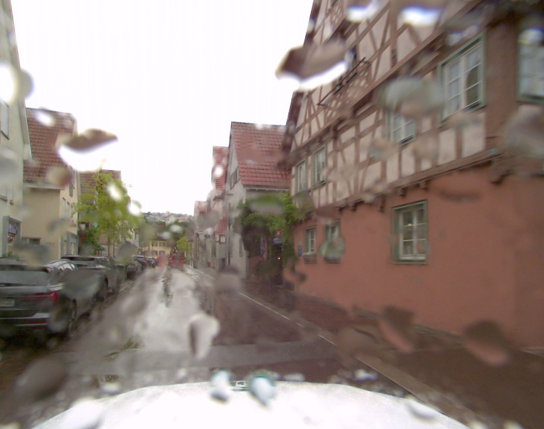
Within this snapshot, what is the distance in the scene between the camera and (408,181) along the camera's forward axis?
25.4ft

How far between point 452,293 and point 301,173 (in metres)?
7.75

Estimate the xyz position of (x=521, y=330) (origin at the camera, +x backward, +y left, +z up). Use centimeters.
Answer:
(-545, -377, -177)

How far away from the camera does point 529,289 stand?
5634 mm

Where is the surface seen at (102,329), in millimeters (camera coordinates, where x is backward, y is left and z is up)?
(-6530, 3512, -2337)

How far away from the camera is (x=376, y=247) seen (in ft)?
28.8

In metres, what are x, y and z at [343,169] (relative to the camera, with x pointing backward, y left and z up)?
(-10.42, -2.00, 1.25)

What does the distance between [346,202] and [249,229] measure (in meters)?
9.31

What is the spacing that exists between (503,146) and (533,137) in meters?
0.63

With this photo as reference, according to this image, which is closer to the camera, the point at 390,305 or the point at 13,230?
the point at 390,305

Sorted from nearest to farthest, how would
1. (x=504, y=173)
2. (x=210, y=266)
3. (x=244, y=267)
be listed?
(x=504, y=173) < (x=244, y=267) < (x=210, y=266)

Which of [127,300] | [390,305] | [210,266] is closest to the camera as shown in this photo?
[390,305]

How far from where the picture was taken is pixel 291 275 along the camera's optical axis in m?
14.4

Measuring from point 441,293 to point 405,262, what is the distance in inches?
44.3

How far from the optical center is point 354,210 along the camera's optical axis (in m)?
9.91

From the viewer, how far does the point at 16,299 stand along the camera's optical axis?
4832 mm

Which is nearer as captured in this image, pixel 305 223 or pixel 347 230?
pixel 347 230

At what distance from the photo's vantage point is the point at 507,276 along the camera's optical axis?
5.68m

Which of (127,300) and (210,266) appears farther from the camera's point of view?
(210,266)

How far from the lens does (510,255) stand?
5692 mm

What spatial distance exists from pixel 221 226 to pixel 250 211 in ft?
50.9

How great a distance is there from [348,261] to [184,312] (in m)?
4.84

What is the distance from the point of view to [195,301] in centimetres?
1069
